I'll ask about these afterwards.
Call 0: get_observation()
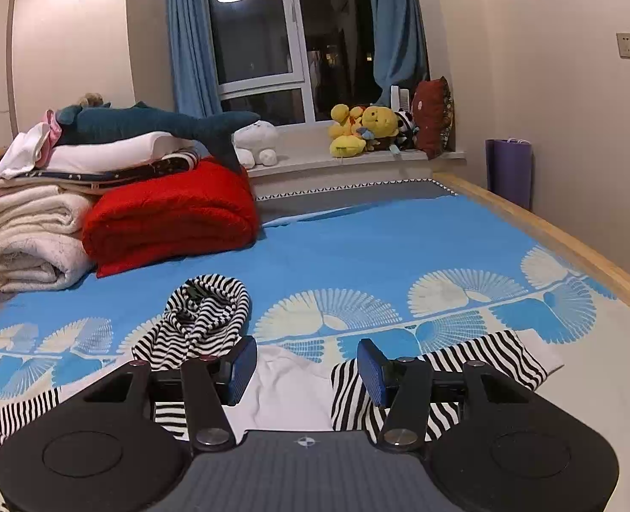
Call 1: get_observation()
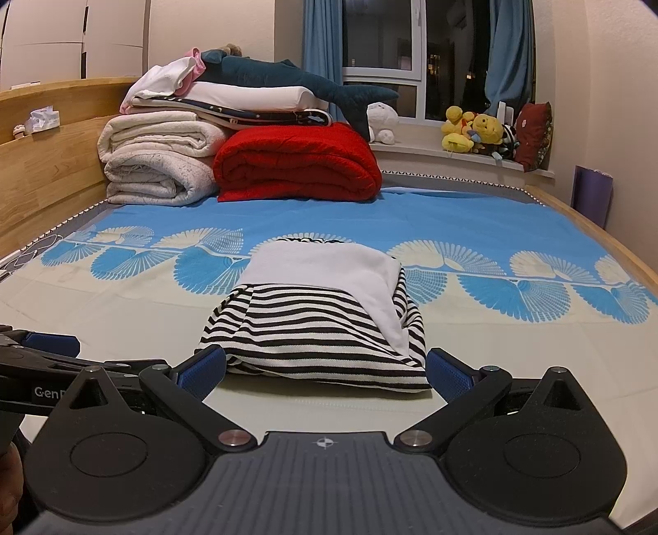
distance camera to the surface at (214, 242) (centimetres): 68.2
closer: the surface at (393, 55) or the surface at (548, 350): surface at (548, 350)
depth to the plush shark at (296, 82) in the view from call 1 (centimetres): 100.2
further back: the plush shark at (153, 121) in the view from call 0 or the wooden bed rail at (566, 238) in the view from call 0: plush shark
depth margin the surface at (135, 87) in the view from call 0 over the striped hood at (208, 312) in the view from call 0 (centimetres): 52.4
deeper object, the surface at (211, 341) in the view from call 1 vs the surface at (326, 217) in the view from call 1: surface at (326, 217) in the view from call 1
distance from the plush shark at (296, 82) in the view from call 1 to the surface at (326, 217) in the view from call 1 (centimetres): 59.1
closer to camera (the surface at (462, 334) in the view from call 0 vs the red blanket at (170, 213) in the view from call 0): surface at (462, 334) in the view from call 0
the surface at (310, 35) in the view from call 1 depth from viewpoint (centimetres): 155.9
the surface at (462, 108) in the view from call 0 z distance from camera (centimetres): 124.9
